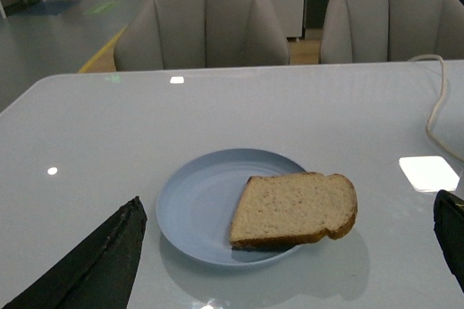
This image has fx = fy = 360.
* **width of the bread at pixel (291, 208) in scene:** 138 millimeters
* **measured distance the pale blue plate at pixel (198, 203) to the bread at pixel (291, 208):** 124 millimeters
